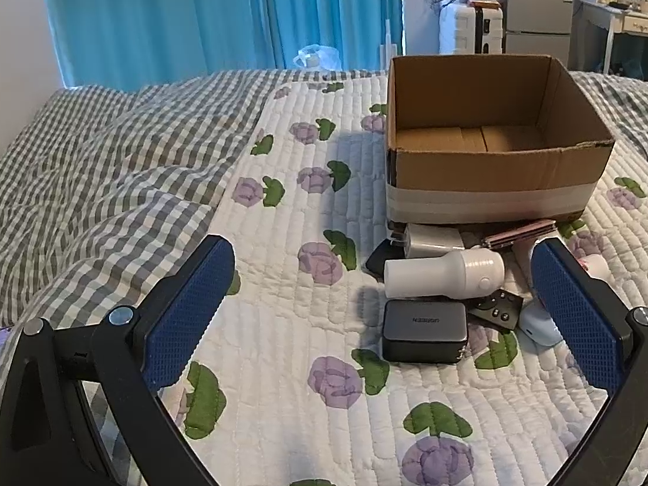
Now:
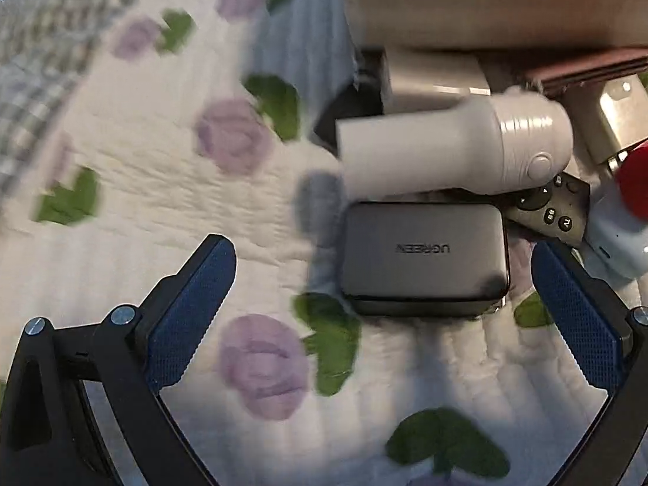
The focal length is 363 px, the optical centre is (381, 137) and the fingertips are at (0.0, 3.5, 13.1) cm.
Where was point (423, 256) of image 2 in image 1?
[425, 323]
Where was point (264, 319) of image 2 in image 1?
[335, 359]
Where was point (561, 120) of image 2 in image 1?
[497, 261]
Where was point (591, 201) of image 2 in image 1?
[523, 306]
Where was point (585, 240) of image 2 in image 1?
[517, 326]
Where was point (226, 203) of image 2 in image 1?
[316, 298]
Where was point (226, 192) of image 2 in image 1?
[316, 292]
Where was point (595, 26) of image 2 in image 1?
[527, 208]
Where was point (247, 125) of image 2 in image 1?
[328, 258]
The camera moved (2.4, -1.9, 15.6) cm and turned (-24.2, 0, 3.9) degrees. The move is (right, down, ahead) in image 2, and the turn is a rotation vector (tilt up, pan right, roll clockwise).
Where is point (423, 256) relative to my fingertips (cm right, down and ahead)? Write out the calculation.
In image 1: (425, 323)
Lens distortion: too large to triangulate
Depth ≈ 12.9 cm
Right of the camera ≈ 1.6 cm
Down from the camera ≈ 4.4 cm
Offset = (right, down, depth) - fingertips = (1.6, 4.4, 12.9) - (0.0, 3.5, 13.1) = (1.6, 0.9, -0.2) cm
Would closing now pinch that exact spot? yes
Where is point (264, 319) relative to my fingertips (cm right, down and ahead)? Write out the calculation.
In image 1: (335, 359)
Lens distortion: too large to triangulate
Depth ≈ 13.8 cm
Right of the camera ≈ -5.1 cm
Down from the camera ≈ 7.9 cm
Offset = (right, down, depth) - fingertips = (-5.1, 7.9, 13.8) - (0.0, 3.5, 13.1) = (-5.1, 4.4, 0.7) cm
Would closing now pinch that exact spot? no
